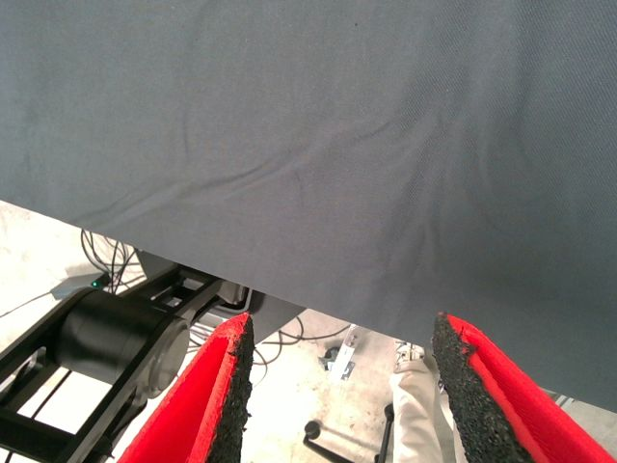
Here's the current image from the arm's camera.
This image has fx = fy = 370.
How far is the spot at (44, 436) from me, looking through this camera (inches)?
~16.2 inches.
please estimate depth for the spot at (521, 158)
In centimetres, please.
~19.9 centimetres.
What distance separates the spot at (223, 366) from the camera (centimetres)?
~7.7 centimetres.
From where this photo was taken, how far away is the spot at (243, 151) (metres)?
~0.230 metres.
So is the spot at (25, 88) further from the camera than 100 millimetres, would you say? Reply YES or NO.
YES.
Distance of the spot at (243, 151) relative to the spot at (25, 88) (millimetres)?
~153 millimetres.
